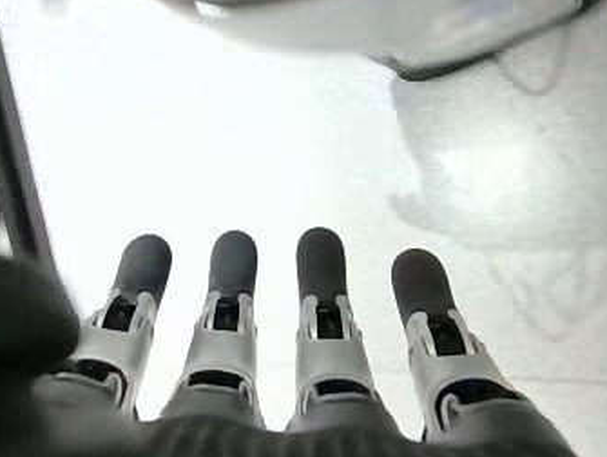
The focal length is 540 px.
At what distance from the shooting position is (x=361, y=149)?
24.22 inches

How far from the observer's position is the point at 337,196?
2.078 feet

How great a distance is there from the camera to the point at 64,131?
27.64 inches

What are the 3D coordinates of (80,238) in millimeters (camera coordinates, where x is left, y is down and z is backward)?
(317, 13, -733)

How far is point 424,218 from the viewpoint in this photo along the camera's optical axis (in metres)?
0.61

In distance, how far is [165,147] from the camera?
67.1 centimetres

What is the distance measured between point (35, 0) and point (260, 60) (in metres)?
0.31

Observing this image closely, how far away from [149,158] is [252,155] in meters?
0.14

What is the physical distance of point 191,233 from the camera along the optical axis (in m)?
0.69

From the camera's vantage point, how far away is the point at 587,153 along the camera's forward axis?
1.854ft

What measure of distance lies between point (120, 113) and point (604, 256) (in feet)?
1.86

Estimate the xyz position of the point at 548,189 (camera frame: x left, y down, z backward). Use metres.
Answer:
(-0.241, -0.038, -0.580)

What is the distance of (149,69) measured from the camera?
65.5cm

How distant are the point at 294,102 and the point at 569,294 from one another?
356 millimetres

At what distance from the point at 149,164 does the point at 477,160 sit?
387mm

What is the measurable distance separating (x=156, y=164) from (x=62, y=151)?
0.479ft

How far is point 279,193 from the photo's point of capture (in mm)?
650

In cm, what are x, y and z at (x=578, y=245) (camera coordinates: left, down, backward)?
(-27.4, 1.9, -58.5)
